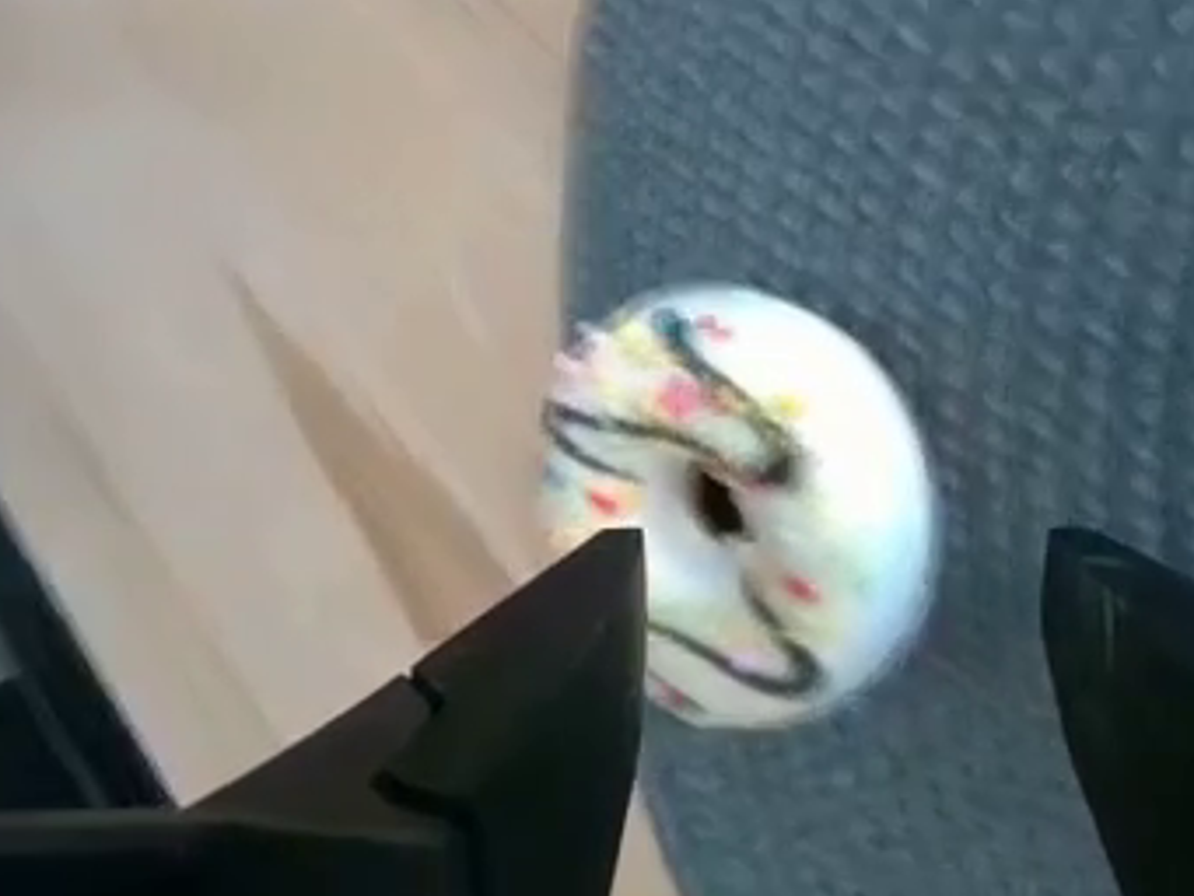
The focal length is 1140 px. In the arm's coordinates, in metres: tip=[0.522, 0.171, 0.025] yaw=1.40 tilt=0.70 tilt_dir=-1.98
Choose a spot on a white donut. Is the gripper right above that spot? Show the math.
White donut: pixel (726, 421)
Going straight down, the gripper lands at: (938, 530)
Gap right in the picture ≈ -0.023 m
Gap up in the picture ≈ 0.009 m
Picture right, in the arm's axes = (cos(yaw), sin(yaw)) = (cos(1.40), sin(1.40)) = (0.170, 0.985)
Picture up, in the arm's axes = (-sin(yaw), cos(yaw)) = (-0.985, 0.170)
Move = gap right × picture right + gap up × picture up = -0.023 × (0.170, 0.985) + 0.009 × (-0.985, 0.170) = (-0.013, -0.021) m
Goal = tip + move = (0.522, 0.171) + (-0.013, -0.021) = (0.509, 0.150) m
Length of the move = √((-0.013)² + (-0.021)²) = 0.025 m
Lined up (within 0.02 m)? 0.025 ≥ 0.02, so no
